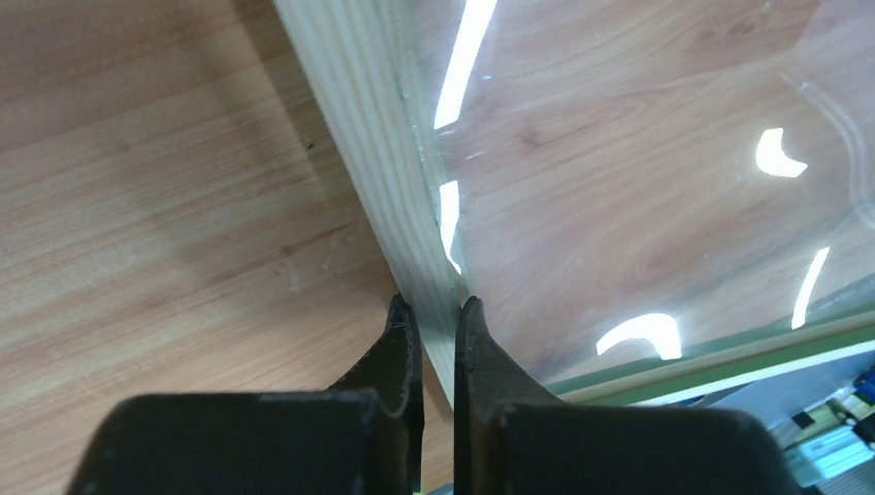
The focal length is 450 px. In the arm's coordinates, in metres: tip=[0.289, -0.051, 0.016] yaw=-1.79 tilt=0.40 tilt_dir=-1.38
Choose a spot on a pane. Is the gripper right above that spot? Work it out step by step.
Pane: pixel (648, 139)
Spot straight below the gripper: (430, 283)
Offset right in the picture ≈ 0.078 m
Offset up in the picture ≈ 0.042 m
Picture right, in the arm's axes = (cos(yaw), sin(yaw)) = (cos(-1.79), sin(-1.79)) = (-0.217, -0.976)
Picture up, in the arm's axes = (-sin(yaw), cos(yaw)) = (0.976, -0.217)
Move = offset right × picture right + offset up × picture up = 0.078 × (-0.217, -0.976) + 0.042 × (0.976, -0.217) = (0.024, -0.085) m
New position = tip + move = (0.289, -0.051) + (0.024, -0.085) = (0.313, -0.136) m
Distance to move = √(0.024² + (-0.085)²) = 0.088 m
Lined up (within 0.02 m)? 0.088 ≥ 0.02, so no
